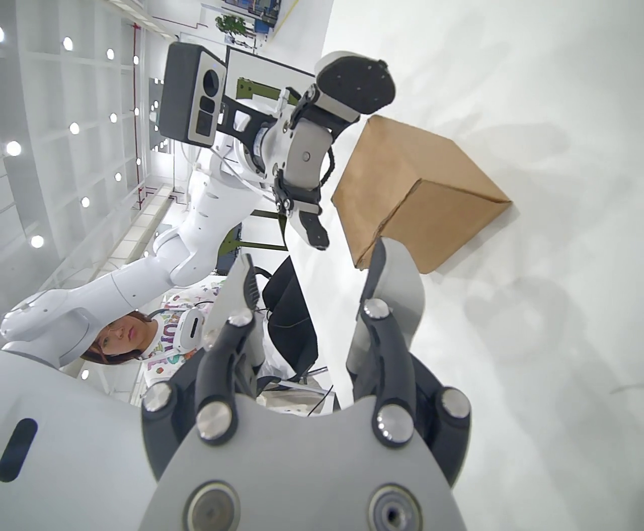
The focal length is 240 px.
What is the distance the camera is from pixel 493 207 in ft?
0.492

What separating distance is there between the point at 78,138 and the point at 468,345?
6.154 metres

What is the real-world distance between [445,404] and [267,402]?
106.3 centimetres

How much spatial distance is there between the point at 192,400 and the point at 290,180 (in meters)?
0.187

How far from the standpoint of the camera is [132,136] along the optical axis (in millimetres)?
5112

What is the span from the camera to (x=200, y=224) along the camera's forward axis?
389 mm

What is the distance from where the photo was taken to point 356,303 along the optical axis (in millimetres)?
331

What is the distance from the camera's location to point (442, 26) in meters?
0.205

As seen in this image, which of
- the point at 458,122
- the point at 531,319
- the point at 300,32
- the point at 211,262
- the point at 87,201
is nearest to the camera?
the point at 531,319

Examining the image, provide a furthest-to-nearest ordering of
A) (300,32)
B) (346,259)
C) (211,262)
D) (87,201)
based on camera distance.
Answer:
1. (87,201)
2. (300,32)
3. (211,262)
4. (346,259)

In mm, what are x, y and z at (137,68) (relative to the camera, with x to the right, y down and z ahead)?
(-3687, -3711, 4483)

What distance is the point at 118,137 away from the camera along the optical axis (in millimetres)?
4751

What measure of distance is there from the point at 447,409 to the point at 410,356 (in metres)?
0.018

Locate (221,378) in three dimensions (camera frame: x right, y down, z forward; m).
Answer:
(-0.027, 0.035, 0.065)

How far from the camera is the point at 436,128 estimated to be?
8.40 inches

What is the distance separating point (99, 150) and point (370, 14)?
6.226m

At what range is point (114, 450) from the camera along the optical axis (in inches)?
11.78

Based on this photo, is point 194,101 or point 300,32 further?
point 300,32

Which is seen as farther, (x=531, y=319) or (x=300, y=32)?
(x=300, y=32)

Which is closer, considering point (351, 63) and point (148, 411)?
point (148, 411)

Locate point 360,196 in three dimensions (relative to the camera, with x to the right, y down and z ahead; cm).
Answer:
(3.0, -4.1, 17.6)

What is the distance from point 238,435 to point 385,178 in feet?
0.480

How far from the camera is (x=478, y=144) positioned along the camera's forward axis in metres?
0.174
